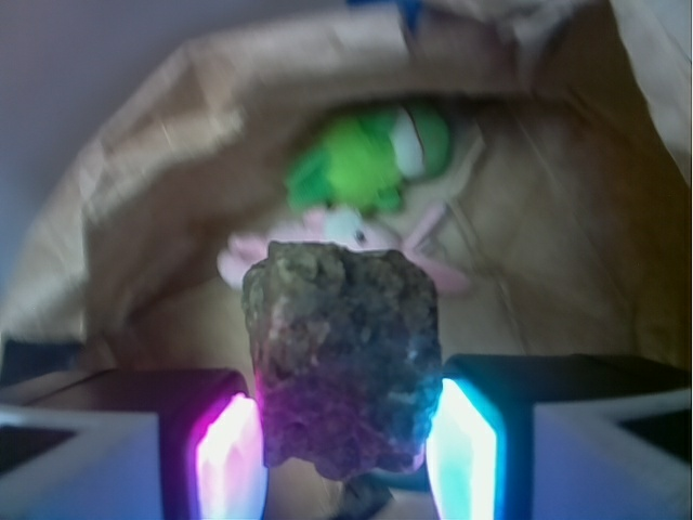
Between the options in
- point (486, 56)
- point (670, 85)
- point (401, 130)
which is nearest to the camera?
point (670, 85)

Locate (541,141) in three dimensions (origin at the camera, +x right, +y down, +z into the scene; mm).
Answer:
(103, -60, 167)

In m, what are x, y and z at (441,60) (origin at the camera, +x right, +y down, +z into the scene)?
(0.031, -0.057, 0.097)

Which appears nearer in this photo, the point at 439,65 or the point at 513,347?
the point at 439,65

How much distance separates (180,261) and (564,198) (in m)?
0.20

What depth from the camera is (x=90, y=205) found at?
11.4 cm

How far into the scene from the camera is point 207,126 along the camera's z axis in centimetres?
10.9

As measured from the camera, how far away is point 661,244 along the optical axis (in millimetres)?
154

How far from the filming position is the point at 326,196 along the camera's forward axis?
0.555ft

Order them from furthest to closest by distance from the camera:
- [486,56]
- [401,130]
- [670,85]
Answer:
[401,130] → [486,56] → [670,85]

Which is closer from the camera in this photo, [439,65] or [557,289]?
[439,65]

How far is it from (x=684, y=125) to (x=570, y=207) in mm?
107

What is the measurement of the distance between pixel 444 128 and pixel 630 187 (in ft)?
0.30

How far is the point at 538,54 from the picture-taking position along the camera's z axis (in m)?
0.09

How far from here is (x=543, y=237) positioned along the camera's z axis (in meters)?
0.17

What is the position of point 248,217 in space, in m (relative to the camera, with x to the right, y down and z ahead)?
(-0.043, -0.026, 0.190)

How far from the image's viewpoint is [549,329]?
6.79 inches

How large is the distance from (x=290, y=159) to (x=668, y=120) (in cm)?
13.9

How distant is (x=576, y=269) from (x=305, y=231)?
0.14 m

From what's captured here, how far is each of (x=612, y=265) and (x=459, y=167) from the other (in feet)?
0.29

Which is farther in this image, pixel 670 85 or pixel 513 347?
pixel 513 347

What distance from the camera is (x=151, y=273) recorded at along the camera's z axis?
0.631ft

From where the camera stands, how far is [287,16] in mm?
187
